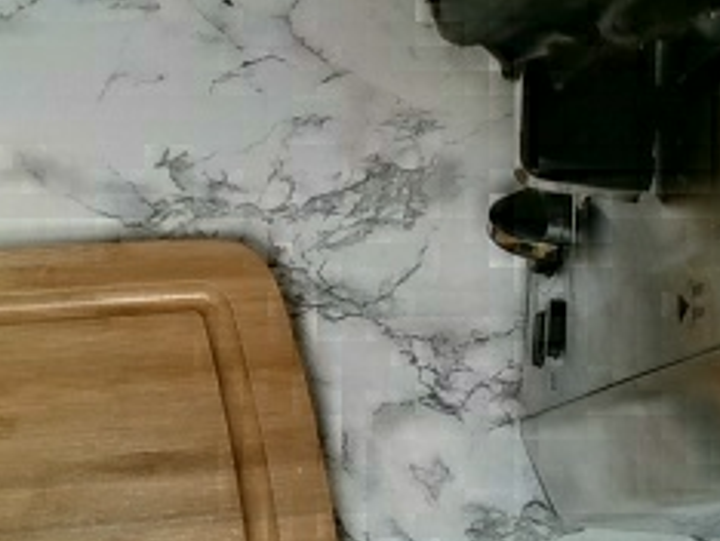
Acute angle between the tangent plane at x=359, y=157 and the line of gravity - 90°
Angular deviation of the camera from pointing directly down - 15°
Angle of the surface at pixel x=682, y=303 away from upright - 4°
